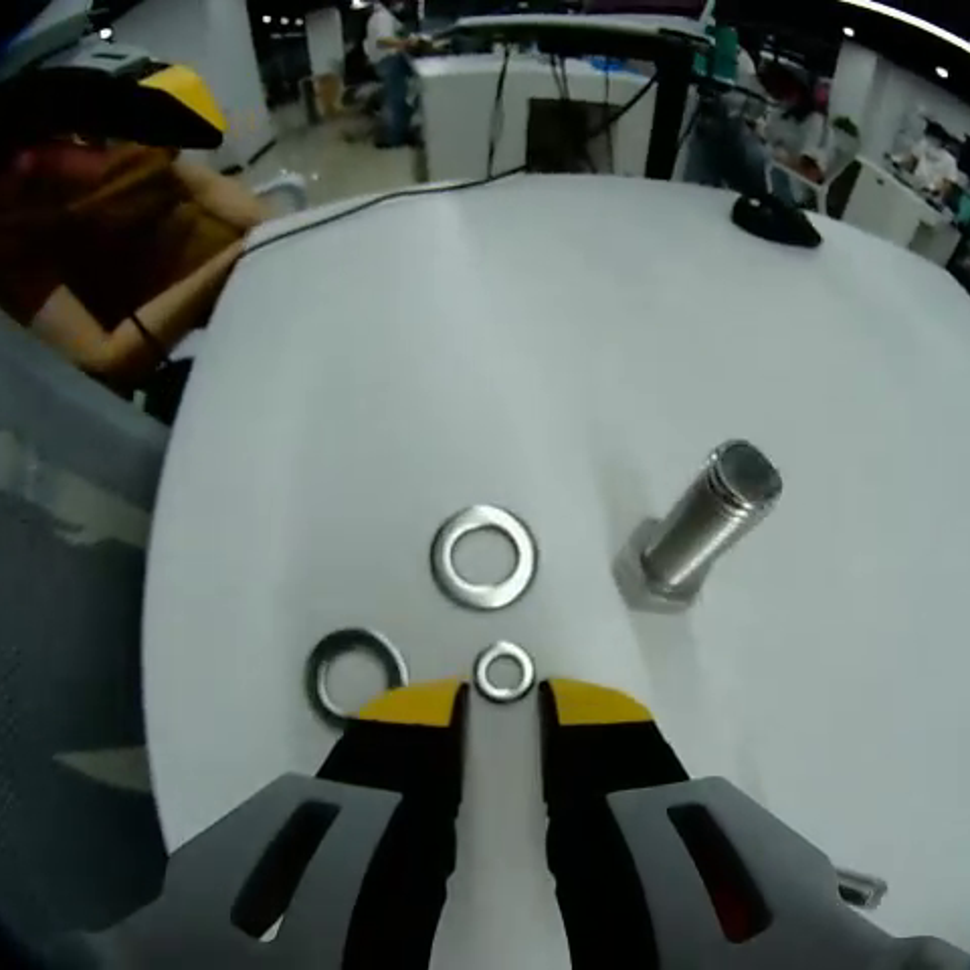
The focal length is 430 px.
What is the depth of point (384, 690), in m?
0.123
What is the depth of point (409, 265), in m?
0.232
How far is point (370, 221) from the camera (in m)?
0.268
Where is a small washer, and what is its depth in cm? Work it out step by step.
Pixel: (502, 647)
Edges: (473, 671), (534, 671)
Apparent span = 534 - 473 = 61 px
Real span ~ 1.9 cm
Distance = focal length * real span / apparent span = 430 * 1.9 / 61 = 13.4 cm
